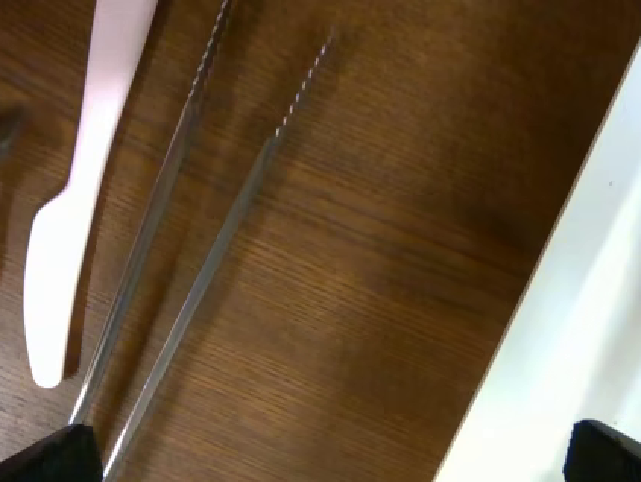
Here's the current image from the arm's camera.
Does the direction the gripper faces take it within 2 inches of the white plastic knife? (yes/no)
No.
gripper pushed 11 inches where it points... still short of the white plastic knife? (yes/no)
No.
